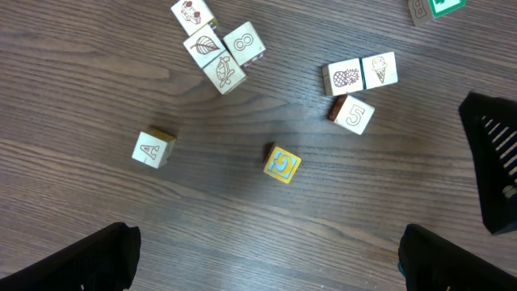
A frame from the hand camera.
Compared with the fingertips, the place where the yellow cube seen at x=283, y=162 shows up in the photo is higher.
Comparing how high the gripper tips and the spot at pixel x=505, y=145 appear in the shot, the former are lower.
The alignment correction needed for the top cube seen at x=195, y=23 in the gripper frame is 6.0 cm left and 6.8 cm up.
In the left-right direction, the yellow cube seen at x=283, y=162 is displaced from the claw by 2.4 cm right.
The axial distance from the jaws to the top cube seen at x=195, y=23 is 19.9 cm.
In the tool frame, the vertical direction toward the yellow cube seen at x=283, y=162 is down.
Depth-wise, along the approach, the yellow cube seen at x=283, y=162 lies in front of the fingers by 16.0 cm.
